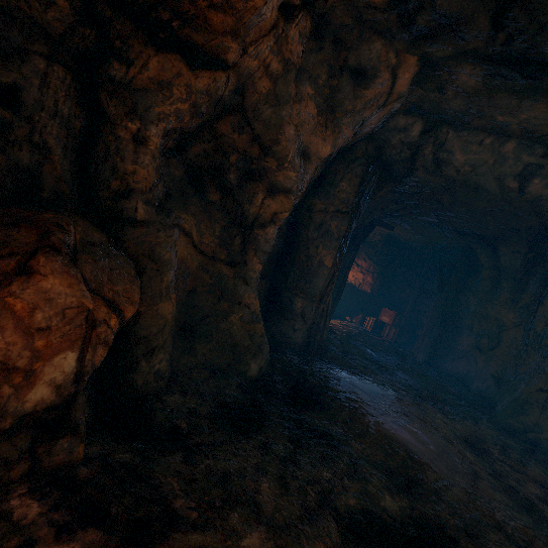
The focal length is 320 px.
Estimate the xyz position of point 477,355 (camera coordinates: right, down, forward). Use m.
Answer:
(6.30, 2.53, 10.37)

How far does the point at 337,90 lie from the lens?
4.63 metres

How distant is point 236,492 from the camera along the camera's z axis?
222cm

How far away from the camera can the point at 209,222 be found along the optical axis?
4.58 meters

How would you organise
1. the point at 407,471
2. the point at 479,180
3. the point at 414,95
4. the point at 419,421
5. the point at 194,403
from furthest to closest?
the point at 479,180 > the point at 414,95 > the point at 419,421 > the point at 407,471 > the point at 194,403

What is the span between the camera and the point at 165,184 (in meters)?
3.92

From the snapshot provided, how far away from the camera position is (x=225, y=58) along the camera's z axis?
302 cm

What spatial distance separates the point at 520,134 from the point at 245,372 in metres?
6.24

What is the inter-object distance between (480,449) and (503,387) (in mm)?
4596

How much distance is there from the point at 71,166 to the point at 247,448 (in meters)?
3.11

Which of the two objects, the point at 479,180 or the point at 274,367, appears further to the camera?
the point at 479,180

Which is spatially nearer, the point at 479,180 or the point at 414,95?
the point at 414,95

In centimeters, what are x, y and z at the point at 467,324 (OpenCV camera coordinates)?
(673, 176, 1162)

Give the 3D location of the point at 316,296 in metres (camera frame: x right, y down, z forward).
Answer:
(0.89, 0.47, 6.92)

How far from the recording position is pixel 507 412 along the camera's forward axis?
7.28m

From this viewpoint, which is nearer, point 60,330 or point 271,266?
point 60,330

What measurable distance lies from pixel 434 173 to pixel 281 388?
5428 mm

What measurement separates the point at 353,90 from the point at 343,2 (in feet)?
3.76

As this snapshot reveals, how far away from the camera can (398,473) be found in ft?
11.3

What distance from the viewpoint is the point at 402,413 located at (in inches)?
200

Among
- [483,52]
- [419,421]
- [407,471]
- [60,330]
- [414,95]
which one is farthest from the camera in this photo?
[414,95]

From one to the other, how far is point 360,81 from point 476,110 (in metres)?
2.35

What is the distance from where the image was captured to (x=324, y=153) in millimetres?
5528
